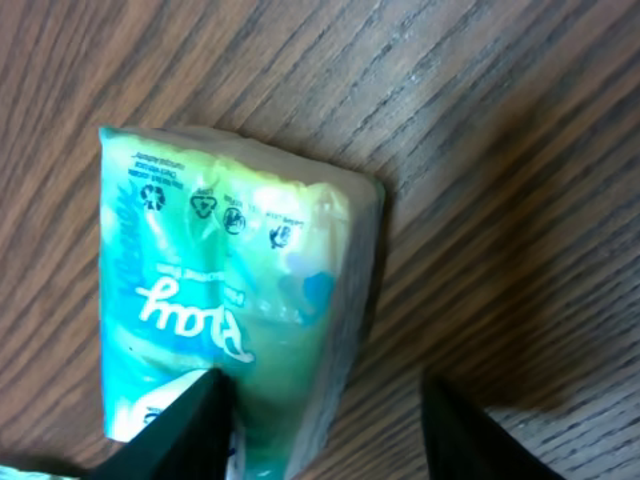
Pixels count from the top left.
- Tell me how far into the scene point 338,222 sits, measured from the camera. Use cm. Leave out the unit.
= 7.4
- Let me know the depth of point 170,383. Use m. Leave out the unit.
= 0.093
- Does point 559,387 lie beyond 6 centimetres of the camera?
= yep
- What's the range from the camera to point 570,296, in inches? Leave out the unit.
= 3.2
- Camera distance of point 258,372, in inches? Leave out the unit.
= 3.3
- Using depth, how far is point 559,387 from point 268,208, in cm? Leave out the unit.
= 7.0
